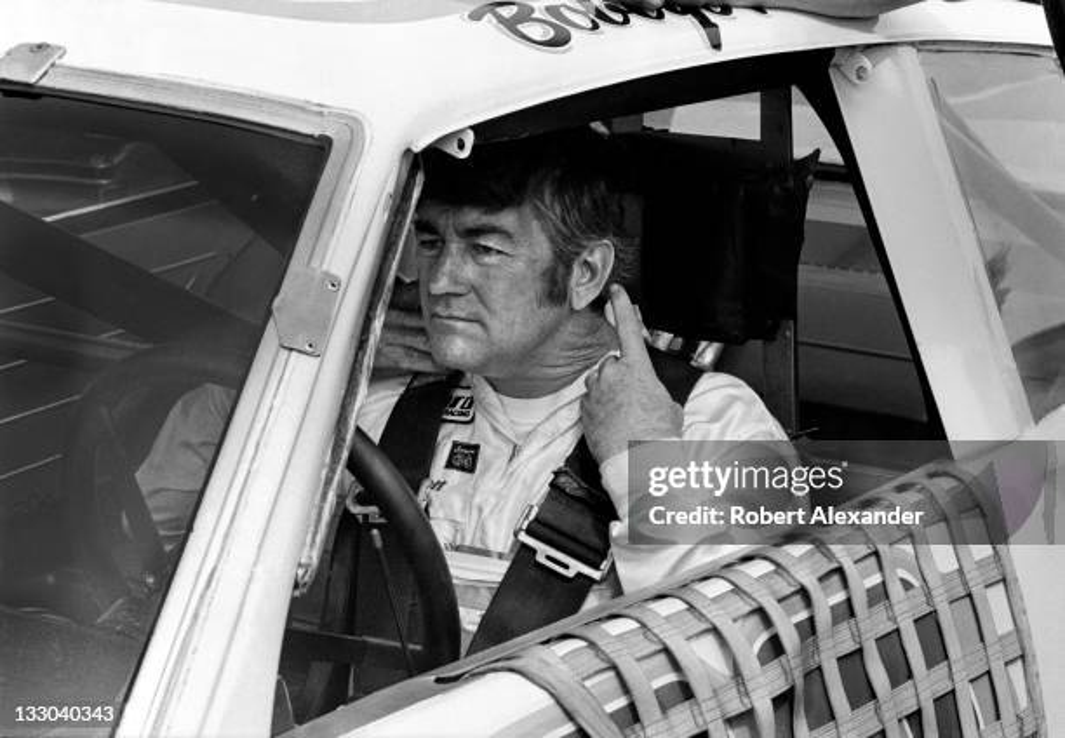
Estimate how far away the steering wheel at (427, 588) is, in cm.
235.5
